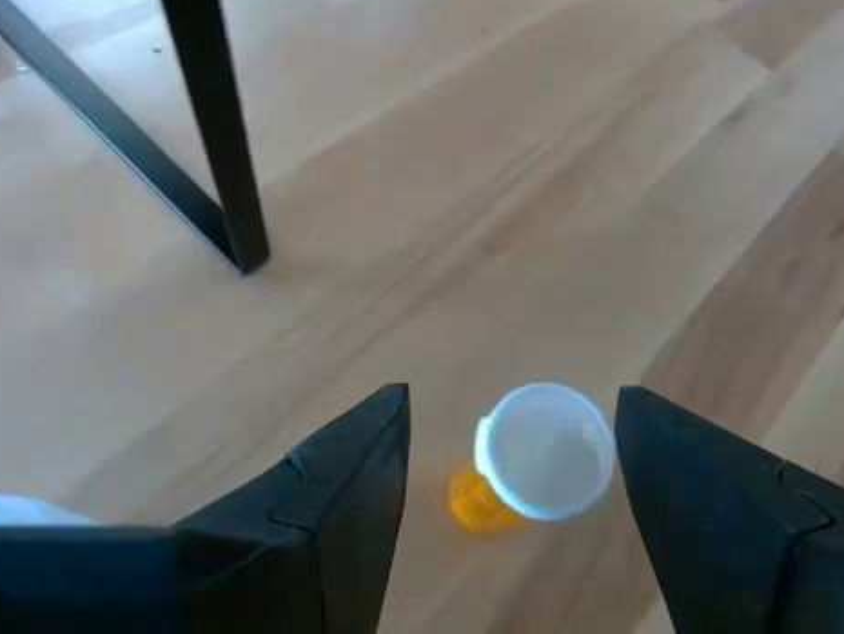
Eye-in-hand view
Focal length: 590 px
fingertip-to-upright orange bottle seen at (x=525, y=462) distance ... 1.0 centimetres.
